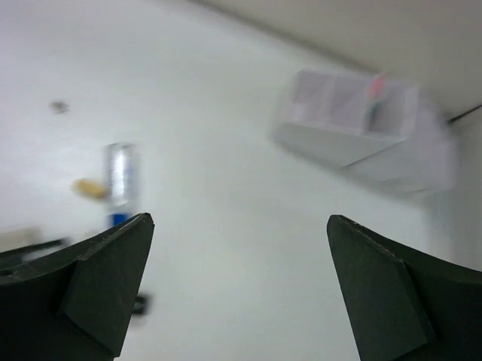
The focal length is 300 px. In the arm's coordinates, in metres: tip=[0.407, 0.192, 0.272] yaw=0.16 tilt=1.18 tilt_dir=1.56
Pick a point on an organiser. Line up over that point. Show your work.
Organiser: pixel (361, 127)
Where the gripper would land: (163, 250)
Gap right in the picture ≈ 0.239 m
Gap up in the picture ≈ 0.163 m
Picture right, in the arm's axes = (cos(yaw), sin(yaw)) = (cos(0.16), sin(0.16)) = (0.987, 0.159)
Picture up, in the arm's axes = (-sin(yaw), cos(yaw)) = (-0.159, 0.987)
Move = gap right × picture right + gap up × picture up = 0.239 × (0.987, 0.159) + 0.163 × (-0.159, 0.987) = (0.210, 0.199) m
New position = tip + move = (0.407, 0.192) + (0.210, 0.199) = (0.617, 0.391) m
Distance to move = √(0.210² + 0.199²) = 0.289 m
Lined up to begin with (within 0.02 m)? 0.289 ≥ 0.02, so no
